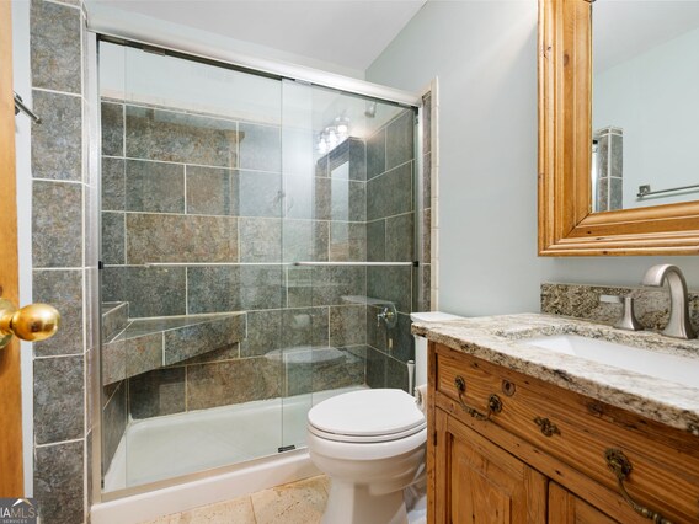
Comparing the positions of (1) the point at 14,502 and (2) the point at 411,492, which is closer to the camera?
(1) the point at 14,502

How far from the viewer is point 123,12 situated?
1.87 m

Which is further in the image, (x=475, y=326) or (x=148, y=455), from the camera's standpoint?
(x=148, y=455)

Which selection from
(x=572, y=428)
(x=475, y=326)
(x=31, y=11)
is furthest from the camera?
(x=31, y=11)

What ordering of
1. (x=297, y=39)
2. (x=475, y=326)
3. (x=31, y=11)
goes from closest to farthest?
(x=475, y=326) < (x=31, y=11) < (x=297, y=39)

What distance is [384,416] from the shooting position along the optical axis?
123 centimetres

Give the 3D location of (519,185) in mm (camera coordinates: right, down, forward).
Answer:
(647, -292, 1248)

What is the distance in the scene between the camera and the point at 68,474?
1.20 meters

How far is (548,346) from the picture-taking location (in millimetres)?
885

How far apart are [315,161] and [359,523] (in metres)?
1.71

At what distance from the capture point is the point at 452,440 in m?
0.83

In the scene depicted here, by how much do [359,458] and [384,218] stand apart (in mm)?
1352

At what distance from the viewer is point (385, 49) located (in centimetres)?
219

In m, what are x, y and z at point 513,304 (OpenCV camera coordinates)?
(0.64, 0.16, 1.28)

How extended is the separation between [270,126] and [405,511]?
6.48 ft

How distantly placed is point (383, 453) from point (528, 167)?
3.69 feet

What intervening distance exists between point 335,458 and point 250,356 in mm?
1129

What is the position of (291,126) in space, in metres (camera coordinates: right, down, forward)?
(-0.33, -0.76, 1.85)

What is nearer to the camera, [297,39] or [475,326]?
[475,326]

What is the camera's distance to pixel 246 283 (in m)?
2.02

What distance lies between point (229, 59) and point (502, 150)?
4.15 ft

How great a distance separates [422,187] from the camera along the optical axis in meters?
1.84

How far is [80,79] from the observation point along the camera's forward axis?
120 cm
